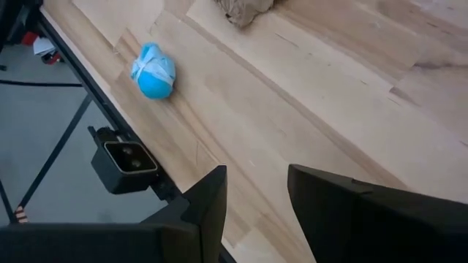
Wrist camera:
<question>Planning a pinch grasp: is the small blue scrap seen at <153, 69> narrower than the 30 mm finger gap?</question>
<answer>no</answer>
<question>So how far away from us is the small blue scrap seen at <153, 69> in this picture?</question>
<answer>It's 0.232 m away.</answer>
